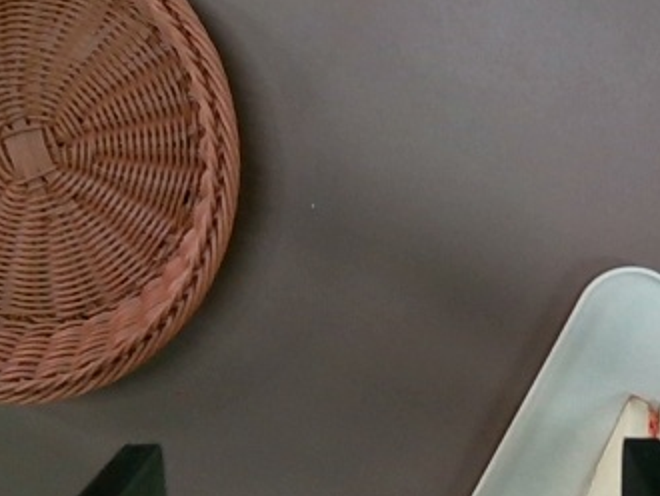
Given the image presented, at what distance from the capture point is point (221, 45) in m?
0.50

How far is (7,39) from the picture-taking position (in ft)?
1.67

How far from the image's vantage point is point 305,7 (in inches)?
18.93

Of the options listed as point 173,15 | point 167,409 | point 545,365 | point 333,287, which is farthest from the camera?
point 167,409

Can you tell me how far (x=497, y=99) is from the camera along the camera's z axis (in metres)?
0.46

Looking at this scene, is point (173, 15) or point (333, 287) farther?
point (333, 287)

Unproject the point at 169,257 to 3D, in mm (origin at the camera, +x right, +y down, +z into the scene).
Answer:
(-99, 4, 508)

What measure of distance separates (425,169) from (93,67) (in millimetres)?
217

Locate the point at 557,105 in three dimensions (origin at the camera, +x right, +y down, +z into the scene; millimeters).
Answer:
(138, -87, 454)

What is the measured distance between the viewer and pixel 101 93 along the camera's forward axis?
0.50m

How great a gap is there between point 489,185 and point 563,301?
85 mm

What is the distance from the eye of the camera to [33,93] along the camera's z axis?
0.51 metres

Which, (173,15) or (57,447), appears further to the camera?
(57,447)

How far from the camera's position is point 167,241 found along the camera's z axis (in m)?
0.51

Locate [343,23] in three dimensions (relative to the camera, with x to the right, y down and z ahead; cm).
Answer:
(0.8, -14.0, 47.7)

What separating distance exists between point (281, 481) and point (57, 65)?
302 millimetres

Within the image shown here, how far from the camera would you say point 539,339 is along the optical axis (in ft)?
1.57

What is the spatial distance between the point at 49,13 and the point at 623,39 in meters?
0.36

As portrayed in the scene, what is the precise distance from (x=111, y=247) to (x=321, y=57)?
17.9 centimetres

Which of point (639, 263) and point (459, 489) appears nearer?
point (639, 263)

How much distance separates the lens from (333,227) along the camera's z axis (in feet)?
1.63

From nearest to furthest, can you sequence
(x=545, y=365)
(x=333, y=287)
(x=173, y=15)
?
(x=173, y=15) < (x=545, y=365) < (x=333, y=287)

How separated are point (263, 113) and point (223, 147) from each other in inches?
2.39
